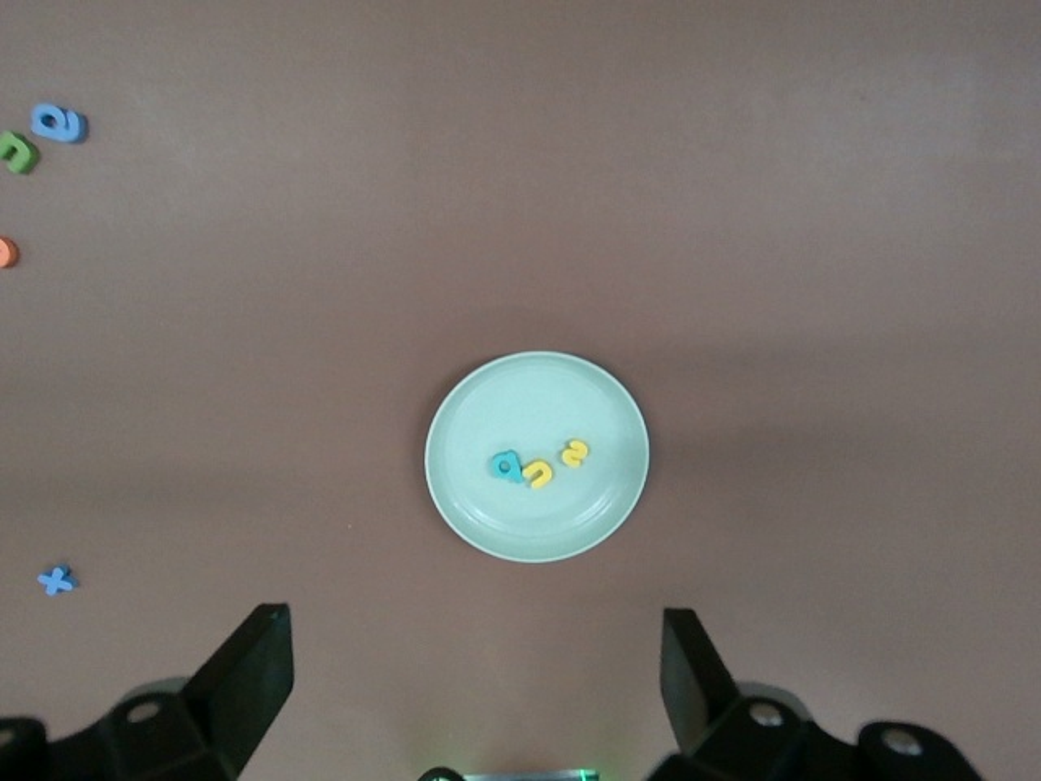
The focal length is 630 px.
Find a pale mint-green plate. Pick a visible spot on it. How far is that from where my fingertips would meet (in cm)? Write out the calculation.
Where the fingertips would meet: at (482, 622), depth ≈ 16.4 cm
Pale mint-green plate: at (529, 402), depth ≈ 56.5 cm
Ahead = object depth − fingertip depth = 56.5 − 16.4 = 40.1 cm
Right of the fingertips ≈ 1.5 cm
Down from the fingertips ≈ -5.1 cm
Straight-line distance = √(ahead² + right² + down²) = √(40.1² + 1.5² + (-5.1)²) = 40.5 cm
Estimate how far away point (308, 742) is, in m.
0.651
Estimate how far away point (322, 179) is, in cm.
50.6
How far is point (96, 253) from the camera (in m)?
0.510
